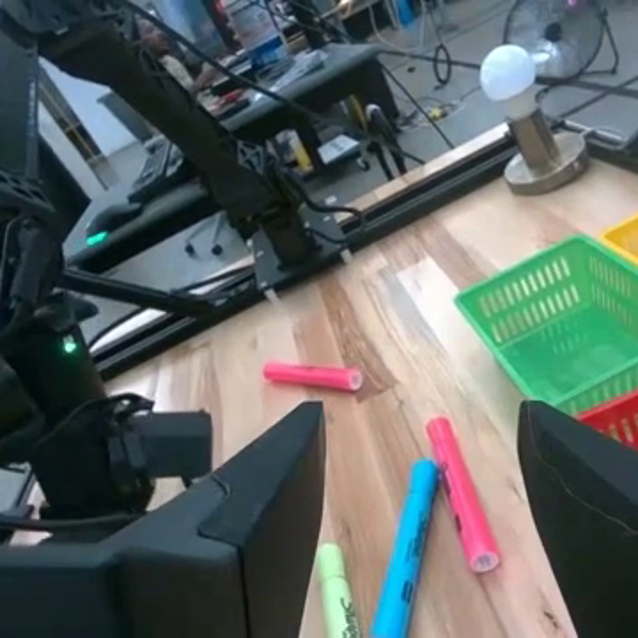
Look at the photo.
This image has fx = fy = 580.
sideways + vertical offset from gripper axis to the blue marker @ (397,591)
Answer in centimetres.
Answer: 0.6 right, then 19.6 down
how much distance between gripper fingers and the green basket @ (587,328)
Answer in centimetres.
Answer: 37.0
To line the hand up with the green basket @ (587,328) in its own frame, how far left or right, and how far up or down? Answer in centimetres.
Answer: 15.9 right, then 10.5 down
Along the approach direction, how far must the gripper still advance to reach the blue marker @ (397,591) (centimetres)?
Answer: 14.9
